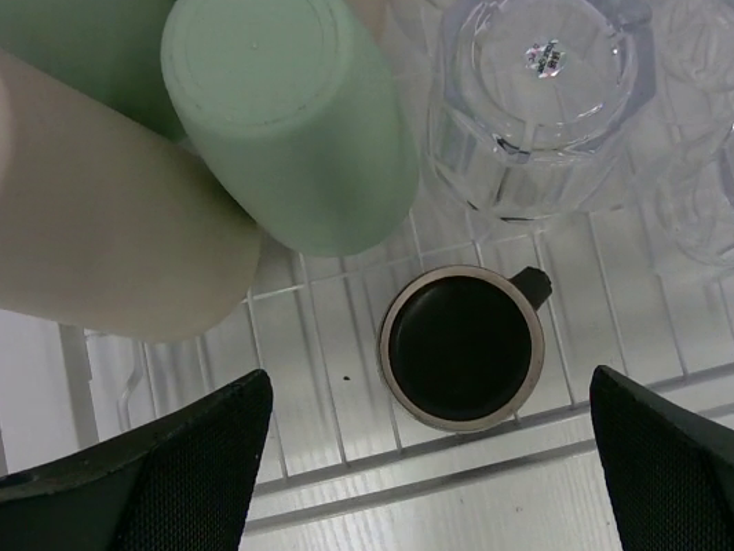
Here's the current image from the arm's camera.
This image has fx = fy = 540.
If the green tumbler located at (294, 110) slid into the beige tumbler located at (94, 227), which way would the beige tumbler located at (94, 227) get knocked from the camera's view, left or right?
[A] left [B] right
[A] left
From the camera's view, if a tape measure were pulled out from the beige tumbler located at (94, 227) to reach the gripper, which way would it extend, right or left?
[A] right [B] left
[A] right
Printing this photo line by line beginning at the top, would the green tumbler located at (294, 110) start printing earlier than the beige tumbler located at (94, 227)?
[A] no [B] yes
[B] yes
